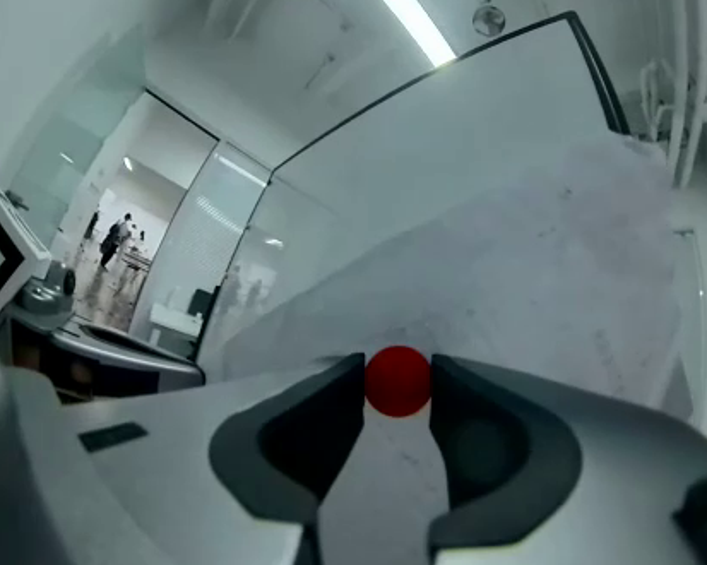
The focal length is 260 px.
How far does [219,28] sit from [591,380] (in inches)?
149.45

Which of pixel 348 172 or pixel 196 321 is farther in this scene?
pixel 196 321

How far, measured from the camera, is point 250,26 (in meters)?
1.938

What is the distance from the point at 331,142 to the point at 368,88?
247.9 centimetres

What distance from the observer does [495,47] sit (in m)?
0.309

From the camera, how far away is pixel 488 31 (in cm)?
91.6

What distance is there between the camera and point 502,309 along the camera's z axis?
194 millimetres

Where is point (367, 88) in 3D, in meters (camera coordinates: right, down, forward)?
(0.093, -2.200, 2.431)

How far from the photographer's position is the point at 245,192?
97.02 inches

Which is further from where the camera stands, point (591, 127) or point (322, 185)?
point (322, 185)

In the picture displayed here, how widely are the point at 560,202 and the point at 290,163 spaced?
0.996m

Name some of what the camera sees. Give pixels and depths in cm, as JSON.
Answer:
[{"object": "small red round magnet", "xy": [398, 379], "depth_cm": 10.8}, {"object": "paper", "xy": [546, 254], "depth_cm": 17.3}]

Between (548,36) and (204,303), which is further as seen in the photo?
(204,303)

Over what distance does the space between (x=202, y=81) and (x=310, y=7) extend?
1339 mm

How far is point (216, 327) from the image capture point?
911 millimetres

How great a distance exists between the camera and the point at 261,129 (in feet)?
8.073

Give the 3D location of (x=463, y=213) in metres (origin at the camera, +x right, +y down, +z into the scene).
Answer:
(0.128, -0.079, 0.277)

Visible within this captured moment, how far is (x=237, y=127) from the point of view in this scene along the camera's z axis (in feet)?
7.643
